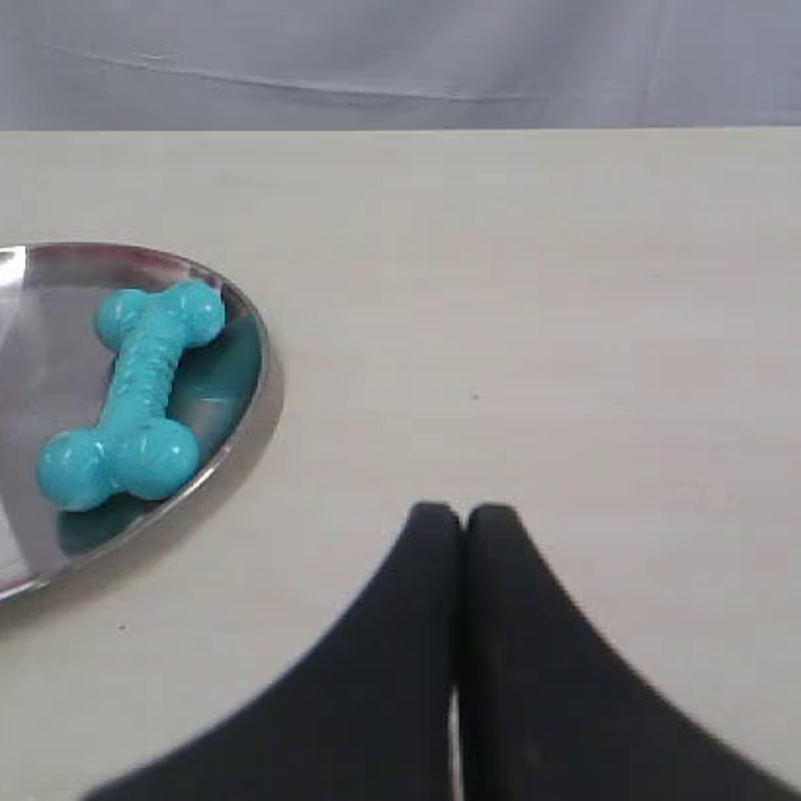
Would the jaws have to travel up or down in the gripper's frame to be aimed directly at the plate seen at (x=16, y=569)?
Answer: In the end effector's frame, pointing straight at the plate seen at (x=16, y=569) requires the gripper to move down.
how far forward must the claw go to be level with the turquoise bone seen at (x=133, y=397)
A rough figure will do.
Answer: The gripper's remaining advance to be level with the turquoise bone seen at (x=133, y=397) is 26 centimeters.
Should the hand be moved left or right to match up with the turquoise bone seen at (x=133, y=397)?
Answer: The turquoise bone seen at (x=133, y=397) lies to the gripper's left.
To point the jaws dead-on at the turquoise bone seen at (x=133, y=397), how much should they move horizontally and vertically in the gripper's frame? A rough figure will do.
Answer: The sideways and vertical offset from the gripper's axis to the turquoise bone seen at (x=133, y=397) is 12 centimeters to the left and 9 centimeters down.
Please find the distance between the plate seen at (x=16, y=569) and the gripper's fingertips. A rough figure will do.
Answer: The separation between the fingertips and the plate seen at (x=16, y=569) measures 28 centimeters.
